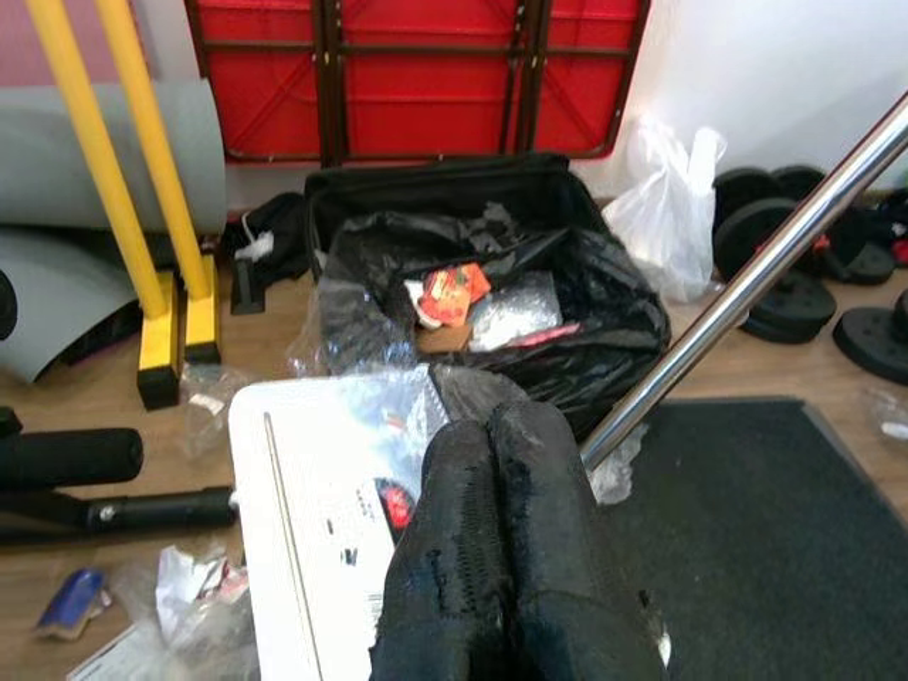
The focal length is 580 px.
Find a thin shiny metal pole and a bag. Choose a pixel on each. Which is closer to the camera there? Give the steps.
Thin shiny metal pole: at (884, 142), depth ≈ 34.4 cm
Bag: at (515, 216), depth ≈ 104.5 cm
Depths: 34.4 < 104.5
Closer to the camera: thin shiny metal pole
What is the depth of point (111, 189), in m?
0.868
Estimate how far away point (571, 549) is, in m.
0.064
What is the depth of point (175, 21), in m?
1.038
